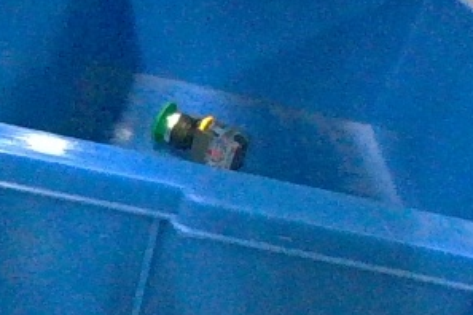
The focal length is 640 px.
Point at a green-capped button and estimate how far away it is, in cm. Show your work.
Location: (198, 136)
Edges: (155, 123), (244, 152)
Size in pixels = sqrt((244 - 155)**2 + (152 - 123)**2) = 94 px
Actual size ~ 8.1 cm
Depth = focal length * actual size / size in pixels = 640 * 8.1 / 94 = 55.1 cm
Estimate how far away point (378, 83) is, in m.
0.69
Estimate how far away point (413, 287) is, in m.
0.23
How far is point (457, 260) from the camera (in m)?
0.21
